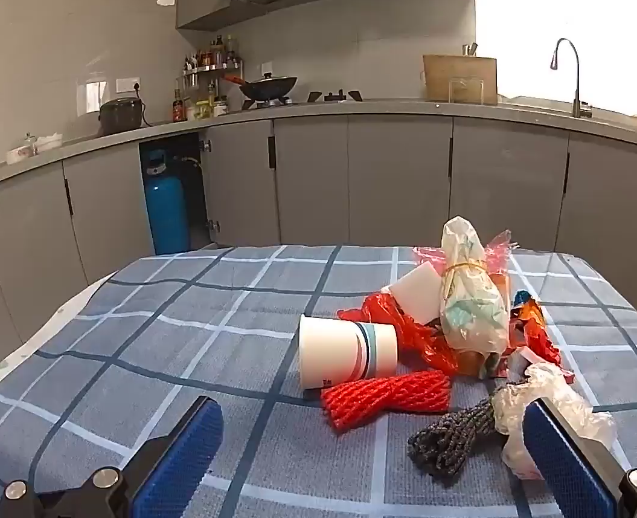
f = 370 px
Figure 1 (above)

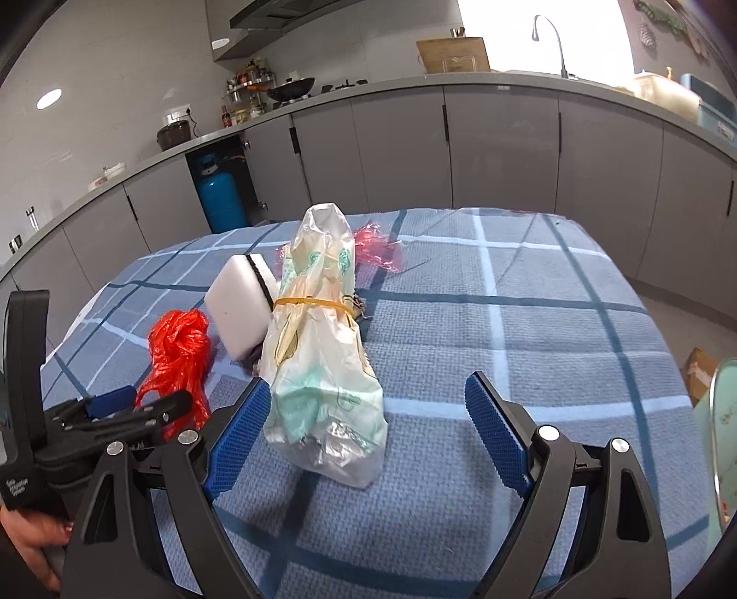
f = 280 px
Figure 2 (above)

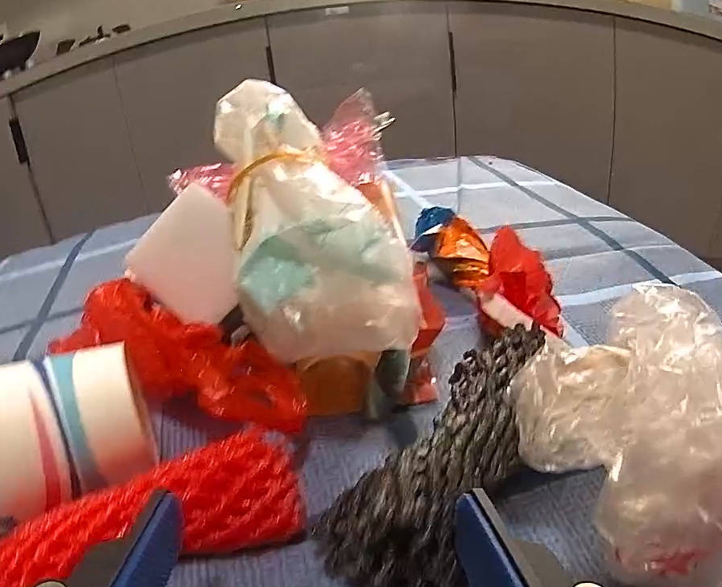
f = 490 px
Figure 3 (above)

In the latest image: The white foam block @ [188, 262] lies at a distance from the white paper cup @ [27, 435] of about 11.2 centimetres.
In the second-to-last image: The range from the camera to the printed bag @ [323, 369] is 13.2 centimetres.
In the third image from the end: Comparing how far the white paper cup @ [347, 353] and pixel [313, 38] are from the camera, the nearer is the white paper cup @ [347, 353].
